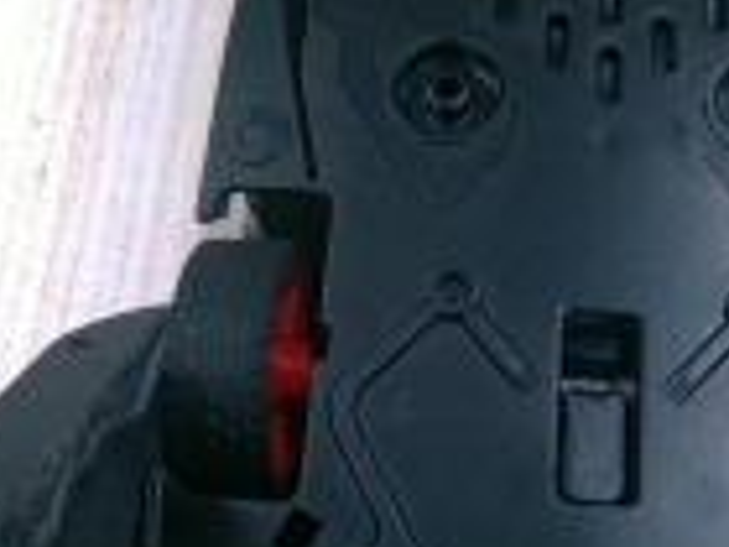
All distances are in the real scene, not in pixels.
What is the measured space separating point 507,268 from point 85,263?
65mm

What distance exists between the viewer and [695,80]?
0.284ft

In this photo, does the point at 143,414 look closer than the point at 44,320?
Yes

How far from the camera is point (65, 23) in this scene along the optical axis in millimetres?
145

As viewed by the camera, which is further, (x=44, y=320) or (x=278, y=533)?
(x=44, y=320)

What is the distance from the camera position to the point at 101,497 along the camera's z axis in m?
0.075

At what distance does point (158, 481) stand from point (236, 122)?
2.9 cm

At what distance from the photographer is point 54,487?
0.070 m

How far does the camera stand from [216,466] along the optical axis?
0.084 metres

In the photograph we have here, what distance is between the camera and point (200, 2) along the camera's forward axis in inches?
5.69

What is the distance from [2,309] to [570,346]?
0.075 metres

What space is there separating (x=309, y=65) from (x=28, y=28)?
66mm

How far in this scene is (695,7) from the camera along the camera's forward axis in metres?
0.088

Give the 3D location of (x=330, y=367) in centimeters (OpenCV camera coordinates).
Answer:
(-0.2, 0.7, 8.2)

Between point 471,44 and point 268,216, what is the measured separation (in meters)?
0.021

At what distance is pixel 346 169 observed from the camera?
8.8 centimetres

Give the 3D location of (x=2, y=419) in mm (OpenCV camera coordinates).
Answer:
(-24, 10, 77)

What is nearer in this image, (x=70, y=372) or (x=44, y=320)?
(x=70, y=372)

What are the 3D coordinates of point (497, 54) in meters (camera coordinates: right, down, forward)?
(0.011, -0.017, 0.089)

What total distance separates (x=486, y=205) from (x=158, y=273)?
0.057 m

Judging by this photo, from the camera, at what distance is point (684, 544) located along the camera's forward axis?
7.4 cm
